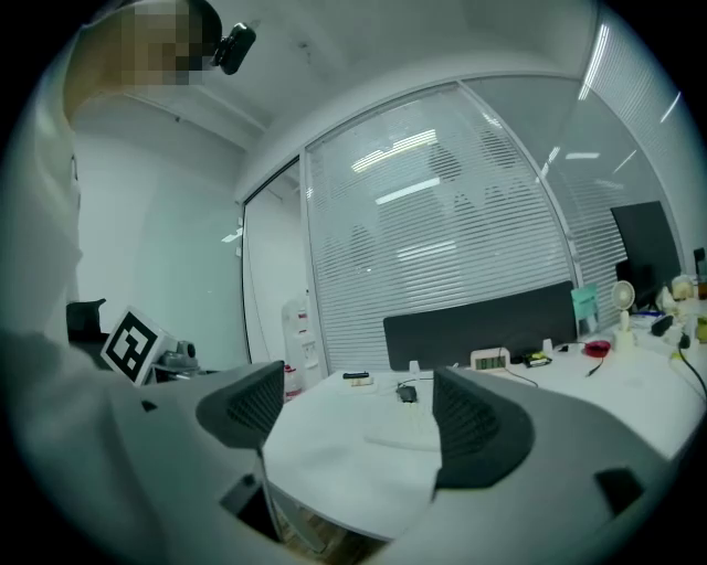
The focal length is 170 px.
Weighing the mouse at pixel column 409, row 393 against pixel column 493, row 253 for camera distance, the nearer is the mouse at pixel column 409, row 393.
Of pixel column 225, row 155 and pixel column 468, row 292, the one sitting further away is pixel column 225, row 155.
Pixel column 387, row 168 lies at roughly 81cm from the camera.
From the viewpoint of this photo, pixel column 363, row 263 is 81cm away.
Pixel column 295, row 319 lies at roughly 186cm from the camera.
